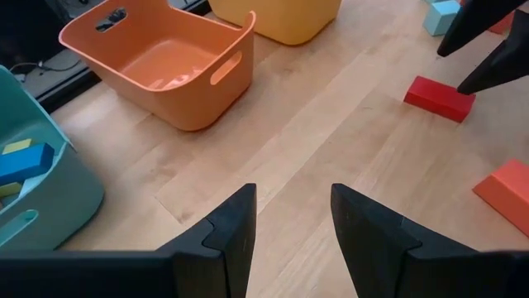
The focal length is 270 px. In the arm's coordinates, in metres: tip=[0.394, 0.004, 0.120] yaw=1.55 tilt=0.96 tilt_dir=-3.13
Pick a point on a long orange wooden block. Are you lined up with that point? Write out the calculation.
Long orange wooden block: at (502, 189)
Where the gripper would land, going straight down: (286, 266)
Gap right in the picture ~ 0.169 m
Gap up in the picture ~ 0.047 m
Picture right, in the arm's axes = (cos(yaw), sin(yaw)) = (cos(1.55), sin(1.55)) = (0.021, 1.000)
Picture up, in the arm's axes = (-sin(yaw), cos(yaw)) = (-1.000, 0.021)
Move = gap right * picture right + gap up * picture up = 0.169 * (0.021, 1.000) + 0.047 * (-1.000, 0.021) = (-0.043, 0.170) m
Goal = tip + move = (0.394, 0.004) + (-0.043, 0.170) = (0.351, 0.174) m
Length of the move = sqrt((-0.043)**2 + 0.170**2) = 0.175 m
Lined up (within 0.02 m)? 0.175 >= 0.02, so no
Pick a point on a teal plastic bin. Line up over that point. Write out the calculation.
Teal plastic bin: at (45, 213)
Where the gripper would land, going straight down: (286, 266)
Gap right in the picture ~ -0.186 m
Gap up in the picture ~ 0.030 m
Picture right, in the arm's axes = (cos(yaw), sin(yaw)) = (cos(1.55), sin(1.55)) = (0.021, 1.000)
Picture up, in the arm's axes = (-sin(yaw), cos(yaw)) = (-1.000, 0.021)
Move = gap right * picture right + gap up * picture up = -0.186 * (0.021, 1.000) + 0.030 * (-1.000, 0.021) = (-0.034, -0.185) m
Goal = tip + move = (0.394, 0.004) + (-0.034, -0.185) = (0.360, -0.181) m
Length of the move = sqrt((-0.034)**2 + (-0.185)**2) = 0.188 m
Already lined up (within 0.02 m)? 0.188 >= 0.02, so no
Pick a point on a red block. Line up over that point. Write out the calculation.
Red block: at (431, 95)
Where the gripper would land, going straight down: (286, 266)
Gap right in the picture ~ 0.156 m
Gap up in the picture ~ 0.159 m
Picture right, in the arm's axes = (cos(yaw), sin(yaw)) = (cos(1.55), sin(1.55)) = (0.021, 1.000)
Picture up, in the arm's axes = (-sin(yaw), cos(yaw)) = (-1.000, 0.021)
Move = gap right * picture right + gap up * picture up = 0.156 * (0.021, 1.000) + 0.159 * (-1.000, 0.021) = (-0.156, 0.159) m
Goal = tip + move = (0.394, 0.004) + (-0.156, 0.159) = (0.238, 0.163) m
Length of the move = sqrt((-0.156)**2 + 0.159**2) = 0.223 m
Already lined up (within 0.02 m)? 0.223 >= 0.02, so no
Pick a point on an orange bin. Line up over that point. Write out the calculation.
Orange bin: at (171, 57)
Where the gripper would land, going straight down: (286, 266)
Gap right in the picture ~ -0.152 m
Gap up in the picture ~ 0.277 m
Picture right, in the arm's axes = (cos(yaw), sin(yaw)) = (cos(1.55), sin(1.55)) = (0.021, 1.000)
Picture up, in the arm's axes = (-sin(yaw), cos(yaw)) = (-1.000, 0.021)
Move = gap right * picture right + gap up * picture up = -0.152 * (0.021, 1.000) + 0.277 * (-1.000, 0.021) = (-0.280, -0.146) m
Goal = tip + move = (0.394, 0.004) + (-0.280, -0.146) = (0.114, -0.142) m
Length of the move = sqrt((-0.280)**2 + (-0.146)**2) = 0.316 m
Already lined up (within 0.02 m)? 0.316 >= 0.02, so no
